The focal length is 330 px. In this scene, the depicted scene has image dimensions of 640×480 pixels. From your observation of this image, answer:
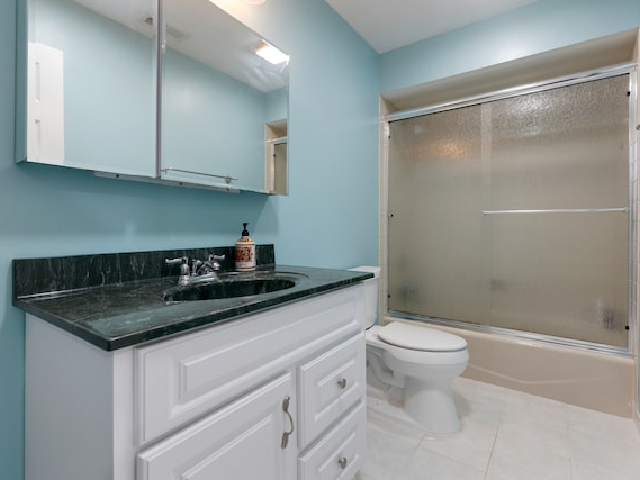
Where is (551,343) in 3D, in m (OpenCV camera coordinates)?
(1.43, 0.64, 2.01)

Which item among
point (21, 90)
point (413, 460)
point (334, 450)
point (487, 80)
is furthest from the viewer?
point (487, 80)

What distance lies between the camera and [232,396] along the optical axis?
0.74m

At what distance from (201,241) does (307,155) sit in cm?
78

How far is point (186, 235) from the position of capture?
4.04 ft

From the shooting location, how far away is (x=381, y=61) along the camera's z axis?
2459mm

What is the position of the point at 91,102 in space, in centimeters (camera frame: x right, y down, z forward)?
(-67, -40, 96)

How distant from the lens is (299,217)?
174 centimetres

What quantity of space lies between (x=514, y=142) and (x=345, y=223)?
1.29m

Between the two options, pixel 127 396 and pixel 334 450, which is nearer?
pixel 127 396

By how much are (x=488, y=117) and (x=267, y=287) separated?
2007 millimetres

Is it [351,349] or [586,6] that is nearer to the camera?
[351,349]

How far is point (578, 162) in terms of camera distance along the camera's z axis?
6.68ft

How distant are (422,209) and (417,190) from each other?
16 centimetres

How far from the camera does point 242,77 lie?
140 cm

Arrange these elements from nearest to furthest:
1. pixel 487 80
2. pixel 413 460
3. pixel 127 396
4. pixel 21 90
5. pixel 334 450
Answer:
pixel 127 396
pixel 21 90
pixel 334 450
pixel 413 460
pixel 487 80

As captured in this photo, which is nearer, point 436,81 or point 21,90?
point 21,90

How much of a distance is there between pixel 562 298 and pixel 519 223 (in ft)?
1.77

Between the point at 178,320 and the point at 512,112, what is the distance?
245cm

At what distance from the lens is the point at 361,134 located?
7.49 feet

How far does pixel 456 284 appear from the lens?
7.89ft

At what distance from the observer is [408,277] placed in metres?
2.58

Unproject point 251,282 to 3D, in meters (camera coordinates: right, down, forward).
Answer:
(-0.26, 0.16, 1.22)
